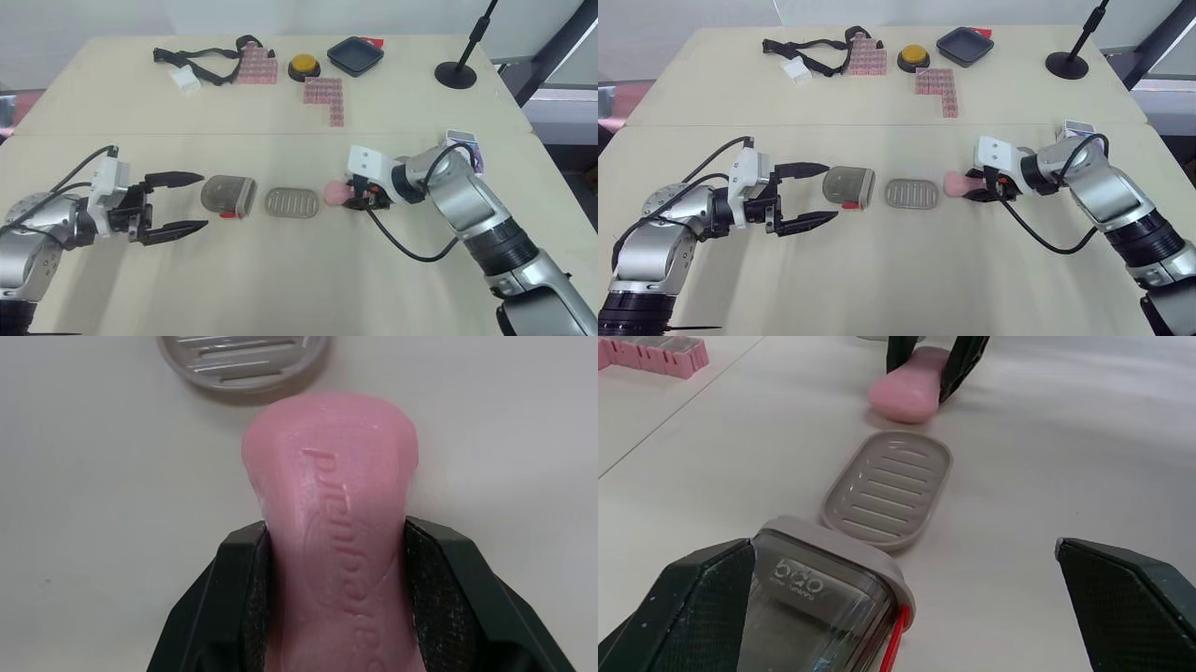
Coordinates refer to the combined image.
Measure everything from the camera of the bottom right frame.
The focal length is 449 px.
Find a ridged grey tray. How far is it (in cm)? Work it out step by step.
Position in the image: (889, 482)
Opposite edges: (844, 468), (936, 506)
Size in pixels = √((936 - 844)² + (506 - 468)²) = 100 px
Real size ≈ 6.1 cm
Depth = focal length · real size / size in pixels = 449 · 6.1 / 100 = 27.4 cm
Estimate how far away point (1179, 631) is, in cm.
6.4
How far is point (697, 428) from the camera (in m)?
0.321
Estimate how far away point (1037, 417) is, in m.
0.331
